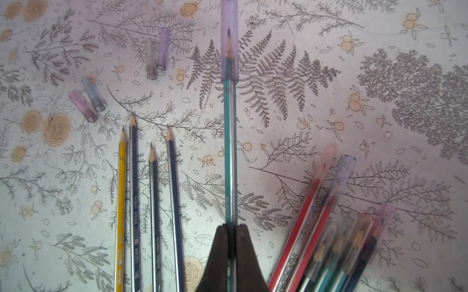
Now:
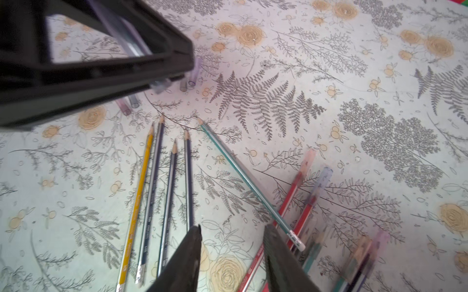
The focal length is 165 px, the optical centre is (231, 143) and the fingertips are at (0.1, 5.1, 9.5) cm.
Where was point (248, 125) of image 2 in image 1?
[238, 110]
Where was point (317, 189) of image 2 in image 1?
[337, 186]
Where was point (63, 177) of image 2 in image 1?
[41, 204]
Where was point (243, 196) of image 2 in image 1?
[241, 202]
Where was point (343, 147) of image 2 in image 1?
[366, 121]
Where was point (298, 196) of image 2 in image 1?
[309, 194]
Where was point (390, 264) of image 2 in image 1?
[435, 268]
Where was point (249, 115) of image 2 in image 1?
[237, 98]
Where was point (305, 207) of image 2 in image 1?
[322, 210]
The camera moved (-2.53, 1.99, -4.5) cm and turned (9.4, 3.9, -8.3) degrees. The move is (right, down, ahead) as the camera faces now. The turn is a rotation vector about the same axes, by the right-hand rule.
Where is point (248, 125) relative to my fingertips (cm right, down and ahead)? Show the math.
In image 1: (238, 110)
Lens distortion: small
Without the rotation = (238, 110) rotated by (-9.4, -3.9, 8.3) degrees = (229, 138)
Shift in x = 229 - 248 = -19 px
Pixels from centre = 229 - 231 = -2 px
Depth = (focal length * move right - pixels from centre * move ahead) / shift = (165 * (-2.53) - (-2) * (-4.5)) / (-19) = (-417.45 - 9) / (-19) = -426.45 / (-19) = 22.4 cm
Right of the camera: about 2.4 cm
Down from the camera: about -2.3 cm
Offset = (right, down, depth) - fingertips = (2.4, -2.3, 22.4) - (0.1, 5.1, 9.5) = (2.3, -7.4, 12.9) cm
Would the fingertips close on that exact spot? no
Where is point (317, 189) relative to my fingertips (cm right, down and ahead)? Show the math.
In image 1: (337, 186)
Lens distortion: small
Without the rotation = (337, 186) rotated by (-9.4, -3.9, 8.3) degrees = (319, 229)
Shift in y = 229 - 189 = 40 px
Pixels from centre = 229 - 143 = 86 px
Depth = (focal length * move down - pixels from centre * move ahead) / shift = (165 * 1.99 - 86 * (-4.5)) / 40 = (328.35 - (-387)) / 40 = 715.35 / 40 = 17.9 cm
Right of the camera: about 9.4 cm
Down from the camera: about 4.7 cm
Offset = (right, down, depth) - fingertips = (9.4, 4.7, 17.9) - (0.1, 5.1, 9.5) = (9.3, -0.4, 8.4) cm
Would the fingertips close on that exact spot? no
